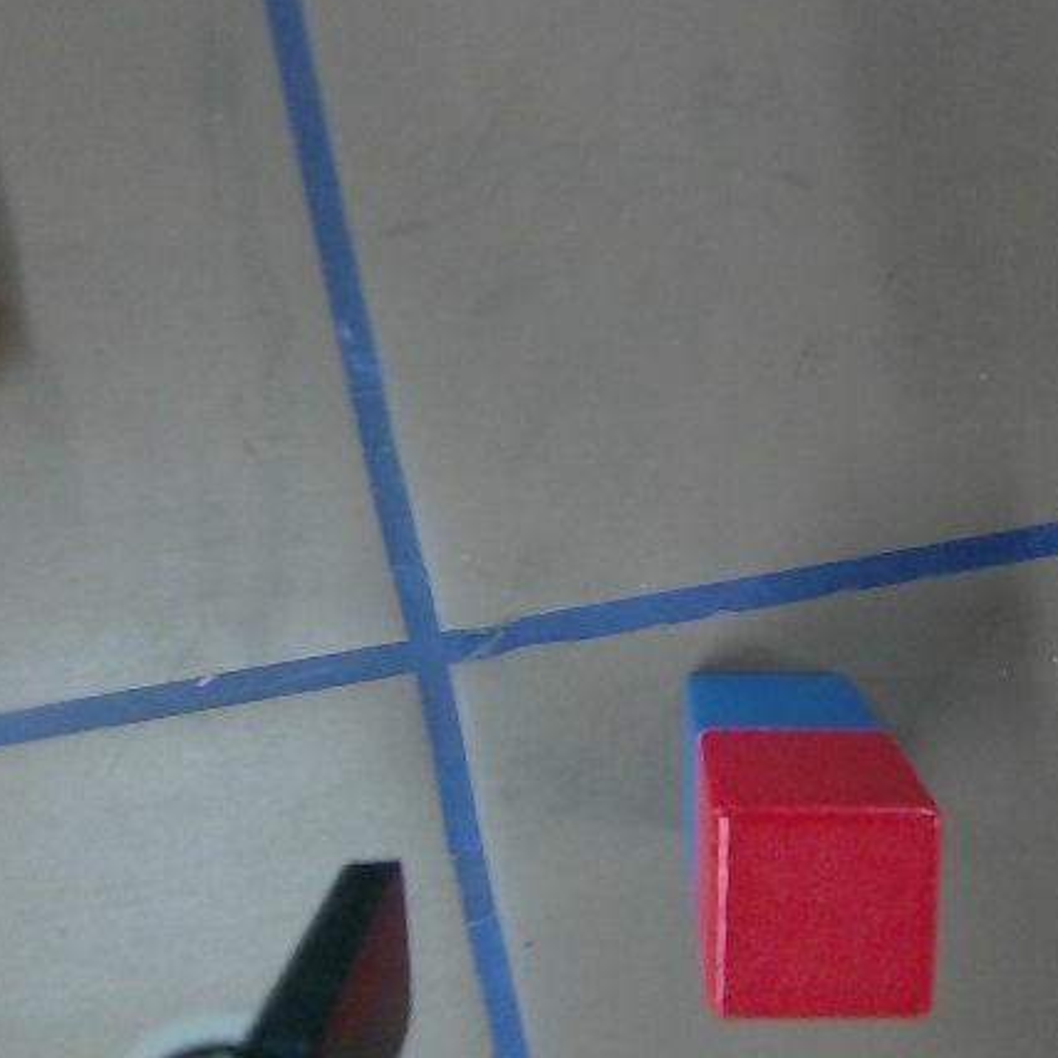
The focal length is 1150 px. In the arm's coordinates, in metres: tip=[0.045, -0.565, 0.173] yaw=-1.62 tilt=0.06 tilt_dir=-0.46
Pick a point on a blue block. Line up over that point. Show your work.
Blue block: pixel (722, 699)
Going straight down, the gripper lands at: (692, 629)
Error right in the image ≈ 0.007 m
Error up in the image ≈ -0.016 m
Image right, in the arm's axes = (cos(yaw), sin(yaw)) = (cos(-1.62), sin(-1.62)) = (-0.049, -0.999)
Image up, in the arm's axes = (-sin(yaw), cos(yaw)) = (0.999, -0.049)
Move = error right × image right + error up × image up = 0.007 × (-0.049, -0.999) + (-0.016) × (0.999, -0.049) = (-0.016, -0.006) m
Goal = tip + move = (0.045, -0.565) + (-0.016, -0.006) = (0.029, -0.571) m
Distance to move = √((-0.016)² + (-0.006)²) = 0.017 m
Already lined up (within 0.02 m)? 0.017 < 0.02, so yes
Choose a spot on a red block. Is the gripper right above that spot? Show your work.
Red block: pixel (821, 821)
Going straight down, the gripper lands at: (692, 629)
Error right in the image ≈ 0.022 m
Error up in the image ≈ -0.023 m
Image right, in the arm's axes = (cos(yaw), sin(yaw)) = (cos(-1.62), sin(-1.62)) = (-0.049, -0.999)
Image up, in the arm's axes = (-sin(yaw), cos(yaw)) = (0.999, -0.049)
Move = error right × image right + error up × image up = 0.022 × (-0.049, -0.999) + (-0.023) × (0.999, -0.049) = (-0.024, -0.021) m
Goal = tip + move = (0.045, -0.565) + (-0.024, -0.021) = (0.021, -0.586) m
Distance to move = √((-0.024)² + (-0.021)²) = 0.032 m
Lined up (within 0.02 m)? 0.032 ≥ 0.02, so no
